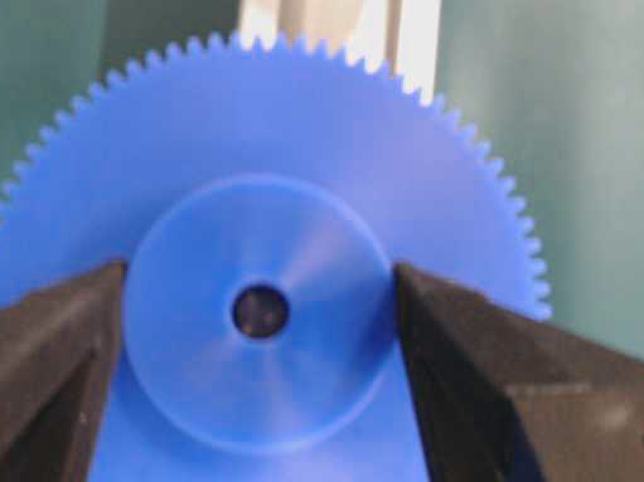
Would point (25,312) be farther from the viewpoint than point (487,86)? No
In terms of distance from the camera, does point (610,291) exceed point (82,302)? Yes
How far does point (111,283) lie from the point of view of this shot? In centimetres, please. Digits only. 13.4
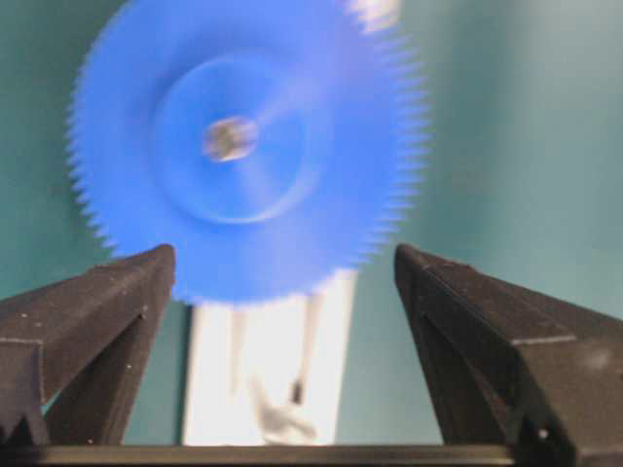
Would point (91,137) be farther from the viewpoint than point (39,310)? Yes
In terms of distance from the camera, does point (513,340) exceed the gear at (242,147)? No
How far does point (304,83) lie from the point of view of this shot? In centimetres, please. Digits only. 19.9
